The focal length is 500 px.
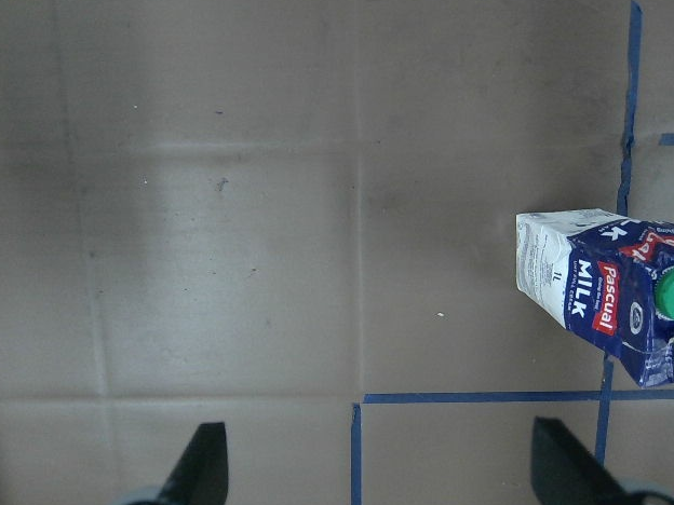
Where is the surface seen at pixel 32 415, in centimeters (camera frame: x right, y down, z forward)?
(-30.0, 16.1, 49.5)

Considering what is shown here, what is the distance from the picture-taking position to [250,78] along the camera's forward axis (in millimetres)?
426

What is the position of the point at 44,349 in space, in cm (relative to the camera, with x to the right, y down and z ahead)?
(-27.9, 9.3, 48.1)

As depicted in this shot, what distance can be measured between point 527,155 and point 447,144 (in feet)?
0.231

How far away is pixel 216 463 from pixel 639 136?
1.450 ft

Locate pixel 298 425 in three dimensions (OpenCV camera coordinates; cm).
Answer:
(-3.7, 16.9, 48.9)

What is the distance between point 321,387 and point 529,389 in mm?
199

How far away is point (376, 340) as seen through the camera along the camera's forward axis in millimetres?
469

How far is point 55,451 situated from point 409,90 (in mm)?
489

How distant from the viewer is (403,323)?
1.526 feet

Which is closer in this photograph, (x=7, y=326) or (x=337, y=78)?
(x=337, y=78)

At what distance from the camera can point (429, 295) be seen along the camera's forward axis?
45.9 cm

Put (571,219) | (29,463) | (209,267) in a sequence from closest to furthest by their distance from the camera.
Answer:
(571,219), (209,267), (29,463)

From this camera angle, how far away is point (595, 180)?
434mm

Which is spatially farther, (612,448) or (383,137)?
(612,448)

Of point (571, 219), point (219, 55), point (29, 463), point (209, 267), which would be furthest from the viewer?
point (29, 463)

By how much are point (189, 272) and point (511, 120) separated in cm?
31.7

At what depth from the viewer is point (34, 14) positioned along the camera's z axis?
1.378ft

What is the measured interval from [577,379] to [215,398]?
0.347m

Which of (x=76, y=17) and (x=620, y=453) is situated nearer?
(x=76, y=17)

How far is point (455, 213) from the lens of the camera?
17.45 inches

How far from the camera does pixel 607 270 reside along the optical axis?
30.4 cm

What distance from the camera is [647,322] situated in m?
0.263
